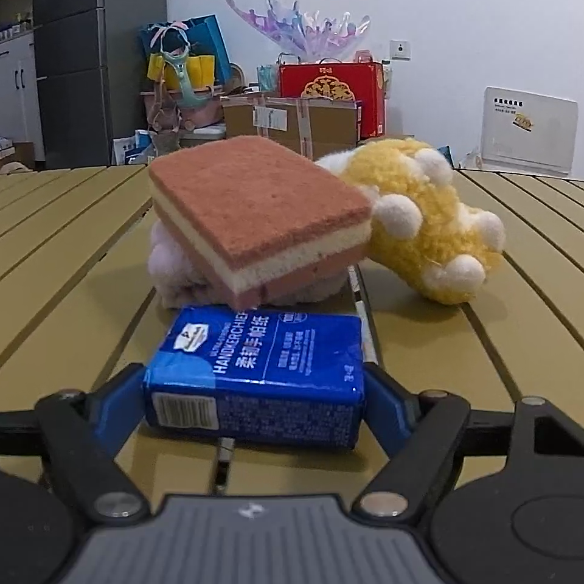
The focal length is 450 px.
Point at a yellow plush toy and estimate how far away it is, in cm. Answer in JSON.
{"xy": [442, 244], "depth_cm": 20.6}
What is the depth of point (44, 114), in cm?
214.9
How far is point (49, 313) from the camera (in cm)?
24.1
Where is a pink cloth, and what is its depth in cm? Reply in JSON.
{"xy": [179, 283], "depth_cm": 22.5}
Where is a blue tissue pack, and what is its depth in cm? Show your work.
Pixel: (267, 376)
Edge pixels: (147, 368), (362, 383)
Size in the image = √((362 - 147)² + (383 - 368)²) = 216 px
True size ≈ 6.4 cm
Distance from the camera = focal length · true size / size in the image = 450 · 6.4 / 216 = 13.3 cm
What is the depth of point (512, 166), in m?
1.716
